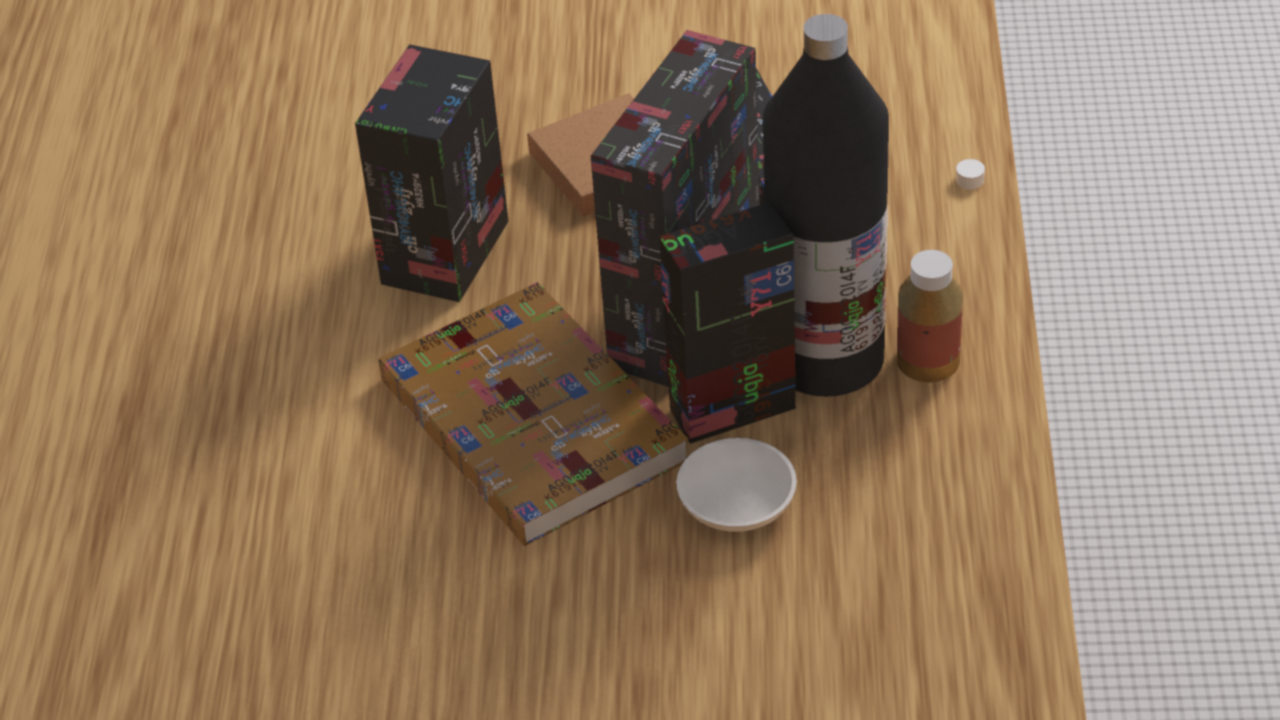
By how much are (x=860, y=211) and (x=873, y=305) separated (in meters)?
0.10

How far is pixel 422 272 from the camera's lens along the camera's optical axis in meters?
2.08

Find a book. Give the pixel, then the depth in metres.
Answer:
(533, 412), 1.967 metres

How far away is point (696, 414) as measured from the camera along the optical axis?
1.95 meters

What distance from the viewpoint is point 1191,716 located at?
2943 millimetres

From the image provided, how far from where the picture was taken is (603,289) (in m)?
1.97

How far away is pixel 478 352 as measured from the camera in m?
2.02

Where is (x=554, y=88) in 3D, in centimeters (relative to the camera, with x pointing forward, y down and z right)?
(227.2, -23.0, -7.3)

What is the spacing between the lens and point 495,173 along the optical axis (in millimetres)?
2100

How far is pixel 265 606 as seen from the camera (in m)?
1.88

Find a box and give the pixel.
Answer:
[433, 171]

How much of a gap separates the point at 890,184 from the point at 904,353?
21.8cm

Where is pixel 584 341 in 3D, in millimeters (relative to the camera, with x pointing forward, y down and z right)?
(2017, -14, -42)

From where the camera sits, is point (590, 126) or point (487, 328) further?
point (590, 126)

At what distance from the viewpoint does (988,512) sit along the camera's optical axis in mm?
1906

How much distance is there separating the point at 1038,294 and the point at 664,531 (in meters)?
1.61

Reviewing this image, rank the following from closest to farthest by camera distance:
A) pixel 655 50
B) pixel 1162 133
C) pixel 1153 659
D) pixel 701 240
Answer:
pixel 701 240 → pixel 655 50 → pixel 1153 659 → pixel 1162 133

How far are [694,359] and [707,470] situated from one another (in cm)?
8.5

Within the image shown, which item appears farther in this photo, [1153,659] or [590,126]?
[1153,659]
